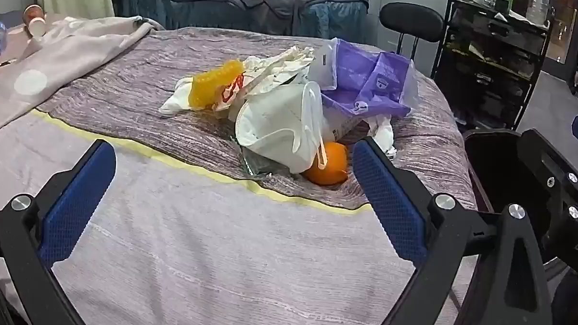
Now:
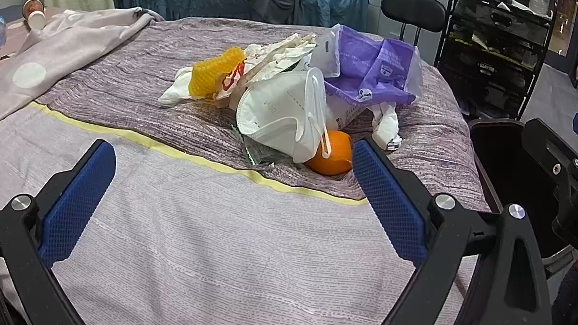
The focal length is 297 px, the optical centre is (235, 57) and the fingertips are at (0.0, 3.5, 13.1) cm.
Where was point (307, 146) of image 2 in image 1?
[304, 157]
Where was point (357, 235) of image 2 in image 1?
[350, 243]
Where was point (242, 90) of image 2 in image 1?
[241, 102]
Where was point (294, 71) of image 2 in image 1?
[292, 83]
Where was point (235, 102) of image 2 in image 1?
[234, 113]
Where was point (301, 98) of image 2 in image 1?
[298, 111]
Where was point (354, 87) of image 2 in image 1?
[350, 100]
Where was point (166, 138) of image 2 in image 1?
[166, 148]
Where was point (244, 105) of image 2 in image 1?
[243, 116]
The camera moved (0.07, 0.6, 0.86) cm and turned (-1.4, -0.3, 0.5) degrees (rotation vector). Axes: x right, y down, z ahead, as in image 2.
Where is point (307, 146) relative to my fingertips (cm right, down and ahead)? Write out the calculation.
Match in image 1: (304, 157)
Lens distortion: small
Corrected for the turn = (304, 157) rotated by (1.4, 0.3, -0.5) degrees = (306, 148)
Disparity in y = 148 - 146 = 2 px, too small to triangulate
Estimated depth ≈ 26.8 cm
Right of the camera ≈ 6.9 cm
Down from the camera ≈ 8.5 cm
From the fingertips = (right, down, depth) - fingertips = (6.9, 8.5, 26.8) - (0.0, 3.5, 13.1) = (6.9, 5.0, 13.7) cm
Between the fingers? no
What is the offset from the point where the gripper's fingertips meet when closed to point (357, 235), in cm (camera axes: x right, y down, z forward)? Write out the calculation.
Match in image 1: (350, 243)
Lens distortion: too large to triangulate
Estimated depth ≈ 17.8 cm
Right of the camera ≈ 9.2 cm
Down from the camera ≈ 13.3 cm
From the fingertips = (right, down, depth) - fingertips = (9.2, 13.3, 17.8) - (0.0, 3.5, 13.1) = (9.2, 9.8, 4.7) cm
Between the fingers? no
